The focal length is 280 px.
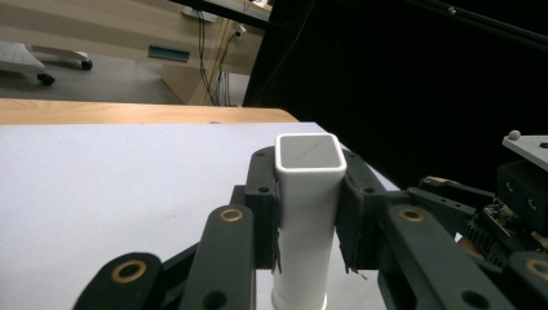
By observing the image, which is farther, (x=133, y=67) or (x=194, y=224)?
(x=133, y=67)

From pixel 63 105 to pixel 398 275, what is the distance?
47.5cm

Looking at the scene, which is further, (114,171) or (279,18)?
(279,18)

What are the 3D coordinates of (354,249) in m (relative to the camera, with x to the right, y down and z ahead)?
(0.023, 0.027, 0.081)

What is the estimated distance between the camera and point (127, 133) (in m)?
0.362

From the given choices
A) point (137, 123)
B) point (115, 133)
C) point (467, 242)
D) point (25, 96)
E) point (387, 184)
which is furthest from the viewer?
point (25, 96)

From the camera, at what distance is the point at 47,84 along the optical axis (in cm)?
141.2

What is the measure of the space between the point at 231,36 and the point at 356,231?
1.656 metres

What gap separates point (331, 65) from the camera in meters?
1.464

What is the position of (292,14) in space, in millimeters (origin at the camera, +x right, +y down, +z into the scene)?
(89, -686, 1365)

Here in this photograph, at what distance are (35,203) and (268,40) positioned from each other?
1.338 meters

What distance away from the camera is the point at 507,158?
0.941 m

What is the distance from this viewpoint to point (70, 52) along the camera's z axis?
1.647 meters

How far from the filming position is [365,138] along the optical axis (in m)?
1.344

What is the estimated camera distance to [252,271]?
0.178ft

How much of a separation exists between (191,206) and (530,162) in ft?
0.941

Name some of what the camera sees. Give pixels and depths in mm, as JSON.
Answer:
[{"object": "white square-section tube", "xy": [306, 194], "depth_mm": 90}]

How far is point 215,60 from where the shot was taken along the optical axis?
5.243ft
